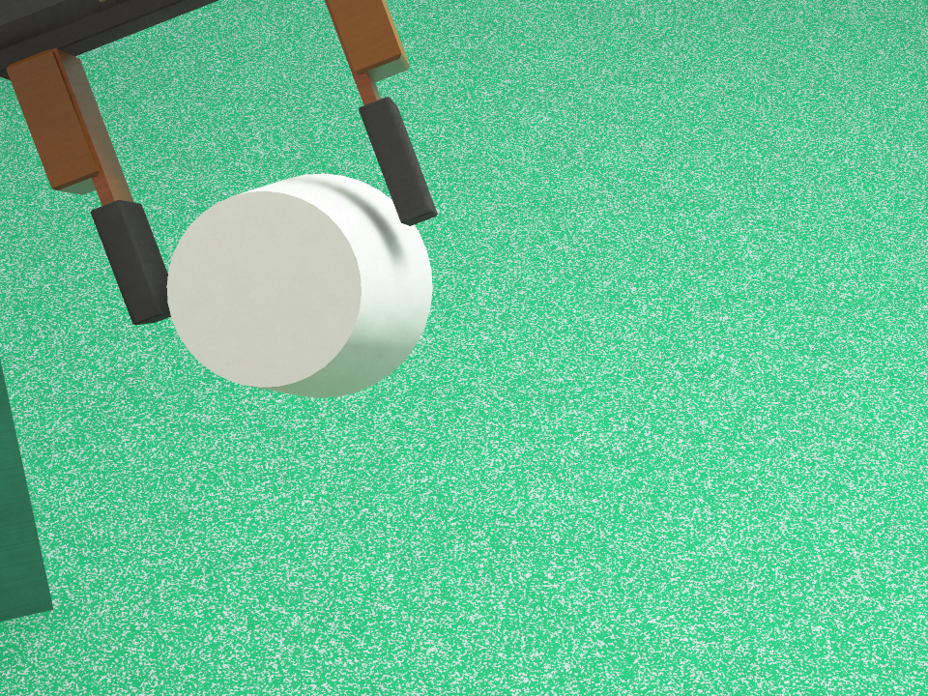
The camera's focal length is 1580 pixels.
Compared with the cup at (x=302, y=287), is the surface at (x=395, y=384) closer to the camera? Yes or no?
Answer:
no
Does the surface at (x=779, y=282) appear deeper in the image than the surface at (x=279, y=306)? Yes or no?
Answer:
yes
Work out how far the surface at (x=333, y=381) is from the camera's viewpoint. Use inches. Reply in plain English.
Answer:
The surface at (x=333, y=381) sits 17.2 inches from the camera.
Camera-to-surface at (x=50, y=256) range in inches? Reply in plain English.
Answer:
The surface at (x=50, y=256) lies at roughly 90.5 inches from the camera.
